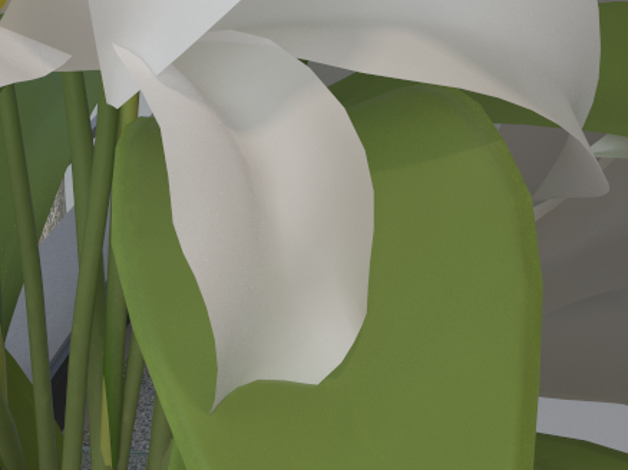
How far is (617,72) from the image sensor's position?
0.90 ft

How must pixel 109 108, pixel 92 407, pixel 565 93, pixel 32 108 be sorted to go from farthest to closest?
pixel 32 108
pixel 92 407
pixel 109 108
pixel 565 93

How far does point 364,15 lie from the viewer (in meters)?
0.20

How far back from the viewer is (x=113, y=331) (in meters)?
0.36

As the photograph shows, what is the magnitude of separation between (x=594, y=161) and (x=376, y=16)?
0.04 meters

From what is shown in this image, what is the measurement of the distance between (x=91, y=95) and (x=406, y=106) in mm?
260

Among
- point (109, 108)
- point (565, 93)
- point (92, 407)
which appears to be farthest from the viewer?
point (92, 407)

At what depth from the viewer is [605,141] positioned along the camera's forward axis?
0.26 metres

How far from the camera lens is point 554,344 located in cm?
34

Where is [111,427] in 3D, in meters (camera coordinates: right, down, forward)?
(-0.06, 0.06, 0.37)

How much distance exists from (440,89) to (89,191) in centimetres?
14

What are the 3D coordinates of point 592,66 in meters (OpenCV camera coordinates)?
(0.05, -0.03, 0.23)

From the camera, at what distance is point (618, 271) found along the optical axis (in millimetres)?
323

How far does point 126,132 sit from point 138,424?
1.64 meters

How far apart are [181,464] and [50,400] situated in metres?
0.18

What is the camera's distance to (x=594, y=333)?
1.09 feet

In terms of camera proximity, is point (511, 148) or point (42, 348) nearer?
point (511, 148)

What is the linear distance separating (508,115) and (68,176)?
2.16 m

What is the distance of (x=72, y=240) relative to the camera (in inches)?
137

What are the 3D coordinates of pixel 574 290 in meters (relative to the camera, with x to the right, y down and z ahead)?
(0.06, 0.01, 0.33)

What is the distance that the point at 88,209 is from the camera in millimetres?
336

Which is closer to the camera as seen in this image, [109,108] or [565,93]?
[565,93]

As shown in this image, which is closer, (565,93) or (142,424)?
(565,93)
